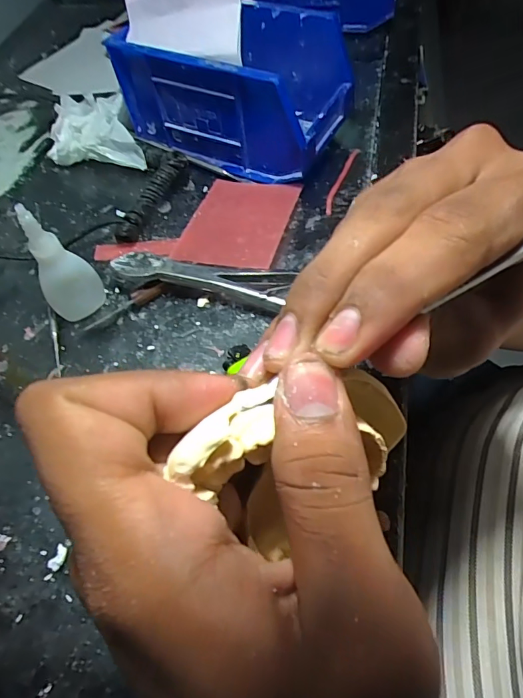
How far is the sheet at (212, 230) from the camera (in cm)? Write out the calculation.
Edges: (96, 246), (276, 254)
Actual size: about 13.9 cm
Apparent size = sqrt((276 - 96)^2 + (254 - 246)^2) = 180 px
Focal length: about 440 px
Depth = focal length * actual size / apparent size = 440 * 13.9 / 180 = 34.0 cm
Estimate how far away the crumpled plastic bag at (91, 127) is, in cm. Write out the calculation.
Edges: (47, 154), (144, 154)
Actual size: about 8.5 cm
Apparent size = 144 - 47 = 97 px
Depth = focal length * actual size / apparent size = 440 * 8.5 / 97 = 38.6 cm
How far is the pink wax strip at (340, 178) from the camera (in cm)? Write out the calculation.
Edges: (354, 149), (325, 214)
Actual size: about 5.8 cm
Apparent size = sqrt((354 - 325)^2 + (214 - 149)^2) = 71 px
Depth = focal length * actual size / apparent size = 440 * 5.8 / 71 = 35.9 cm
